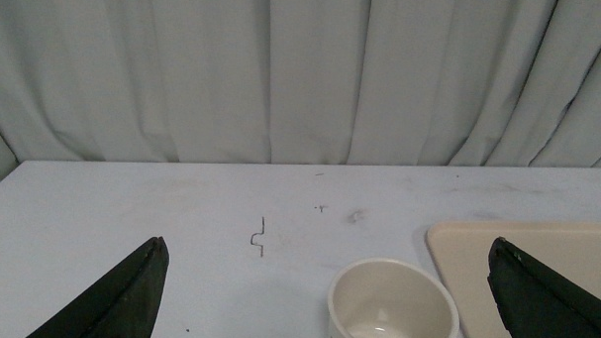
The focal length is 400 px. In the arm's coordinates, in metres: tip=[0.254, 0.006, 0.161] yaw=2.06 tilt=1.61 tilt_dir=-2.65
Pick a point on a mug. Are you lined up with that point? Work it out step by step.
Mug: pixel (394, 328)
Where the gripper would land, going straight down: below the image
Error right in the image ≈ 0.103 m
Error up in the image ≈ 0.174 m
Image right, in the arm's axes = (cos(yaw), sin(yaw)) = (cos(2.06), sin(2.06)) = (-0.470, 0.883)
Image up, in the arm's axes = (-sin(yaw), cos(yaw)) = (-0.883, -0.470)
Move = error right × image right + error up × image up = 0.103 × (-0.470, 0.883) + 0.174 × (-0.883, -0.470) = (-0.202, 0.009) m
Target = tip + move = (0.254, 0.006) + (-0.202, 0.009) = (0.052, 0.015) m
Distance to move = √((-0.202)² + 0.009²) = 0.202 m
Lined up (within 0.02 m)? 0.202 ≥ 0.02, so no
